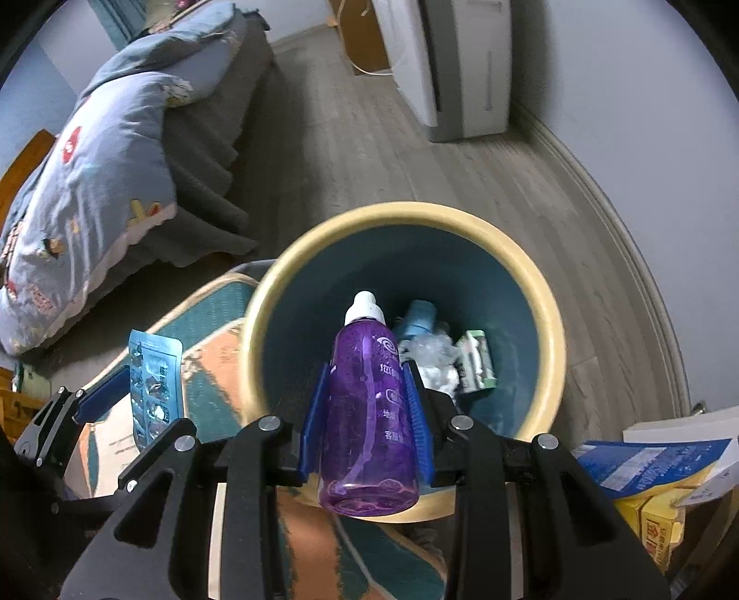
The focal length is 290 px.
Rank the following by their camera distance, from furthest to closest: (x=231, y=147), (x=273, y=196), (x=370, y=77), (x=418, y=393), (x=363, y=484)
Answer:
(x=370, y=77) → (x=273, y=196) → (x=231, y=147) → (x=418, y=393) → (x=363, y=484)

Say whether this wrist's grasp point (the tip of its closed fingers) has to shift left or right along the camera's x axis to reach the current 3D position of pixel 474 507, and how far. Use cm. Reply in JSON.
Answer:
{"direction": "right", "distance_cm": 2.2}

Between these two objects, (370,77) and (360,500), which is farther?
(370,77)

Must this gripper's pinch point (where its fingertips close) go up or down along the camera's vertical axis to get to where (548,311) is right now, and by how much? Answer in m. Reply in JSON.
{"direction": "up", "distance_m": 0.030}

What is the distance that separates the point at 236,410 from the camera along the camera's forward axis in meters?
0.237

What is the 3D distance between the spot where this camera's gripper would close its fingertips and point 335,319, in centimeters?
21.5

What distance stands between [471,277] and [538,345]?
10.6cm

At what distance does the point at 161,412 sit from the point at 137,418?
3.2 centimetres

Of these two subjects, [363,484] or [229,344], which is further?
[229,344]

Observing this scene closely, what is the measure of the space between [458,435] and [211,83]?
815 millimetres

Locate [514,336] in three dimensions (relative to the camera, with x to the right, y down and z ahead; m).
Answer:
(0.138, 0.031, 0.237)

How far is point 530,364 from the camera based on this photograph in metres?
0.199

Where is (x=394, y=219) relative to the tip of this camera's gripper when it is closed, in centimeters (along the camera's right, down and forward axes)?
(2.5, -11.1, 11.9)

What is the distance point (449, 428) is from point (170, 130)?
64.3 centimetres

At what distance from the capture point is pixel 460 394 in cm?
35.5

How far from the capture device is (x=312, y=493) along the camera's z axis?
0.549 ft

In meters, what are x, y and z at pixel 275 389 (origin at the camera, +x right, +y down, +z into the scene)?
(-0.080, 0.078, 0.237)

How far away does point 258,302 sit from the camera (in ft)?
0.788

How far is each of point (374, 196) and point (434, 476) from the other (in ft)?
2.019

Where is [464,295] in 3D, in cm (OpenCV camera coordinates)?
(11.2, -0.8, 30.9)

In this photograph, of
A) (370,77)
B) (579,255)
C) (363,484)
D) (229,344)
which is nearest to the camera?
(363,484)

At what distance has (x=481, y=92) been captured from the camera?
499 mm

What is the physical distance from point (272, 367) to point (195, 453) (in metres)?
0.186

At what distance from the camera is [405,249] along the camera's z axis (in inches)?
10.98

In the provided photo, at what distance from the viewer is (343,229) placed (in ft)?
0.836

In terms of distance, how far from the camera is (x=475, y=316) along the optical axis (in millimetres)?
319

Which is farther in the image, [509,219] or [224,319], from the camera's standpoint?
[509,219]
